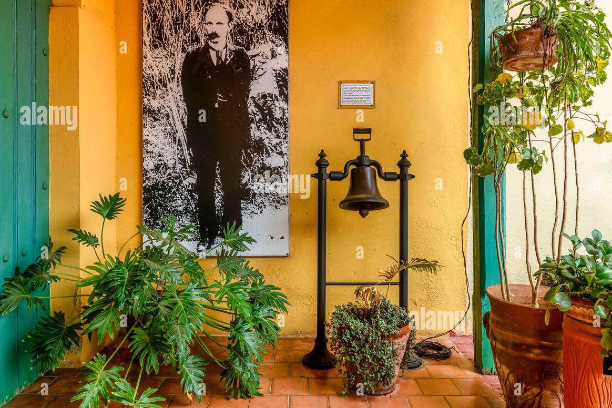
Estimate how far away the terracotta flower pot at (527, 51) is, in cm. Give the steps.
Opposite edges: (499, 47), (557, 47)
Real size ≈ 29.0 cm
Size in the image = 557 - 499 = 58 px
Focal length ≈ 390 px
Distance from the camera = focal length × real size / size in the image = 390 × 29.0 / 58 = 195.0 cm
